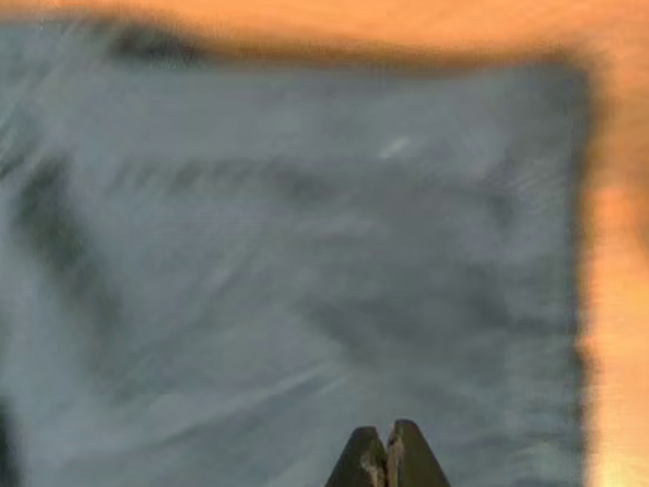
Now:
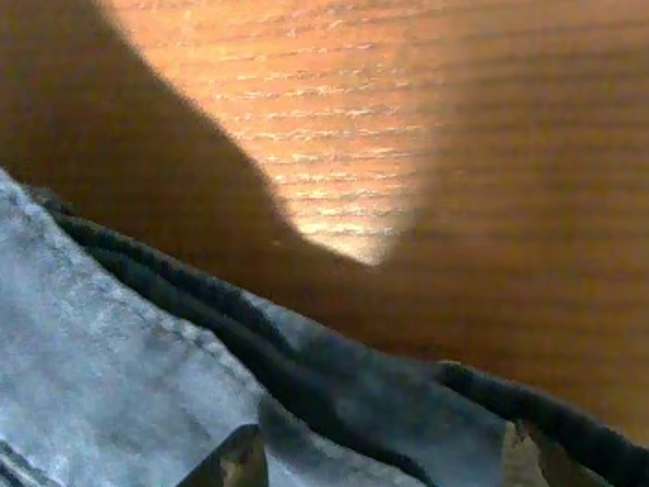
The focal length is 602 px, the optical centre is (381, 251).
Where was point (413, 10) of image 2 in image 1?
[592, 467]
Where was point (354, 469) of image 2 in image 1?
out of view
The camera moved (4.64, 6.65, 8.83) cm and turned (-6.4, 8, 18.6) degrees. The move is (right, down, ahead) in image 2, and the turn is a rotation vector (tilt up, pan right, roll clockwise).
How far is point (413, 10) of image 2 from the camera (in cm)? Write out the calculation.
In image 1: (592, 467)
Lens distortion: small
With the camera's turn undone = (592, 467) rotated by (6.4, -8, -18.6) degrees = (541, 328)
Shift in y = 328 - 10 = 318 px
Pixels from centre = 328 - 251 = 77 px
Depth = (focal length · move down - pixels from centre · move ahead) / shift = (602 · 6.65 - 77 · 8.83) / 318 = (4003.3 - 679.91) / 318 = 3323.39 / 318 = 10.5 cm
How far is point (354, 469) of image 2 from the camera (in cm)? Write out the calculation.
In image 1: out of view, so can't triangulate
Depth by eye ≈ 10.6 cm
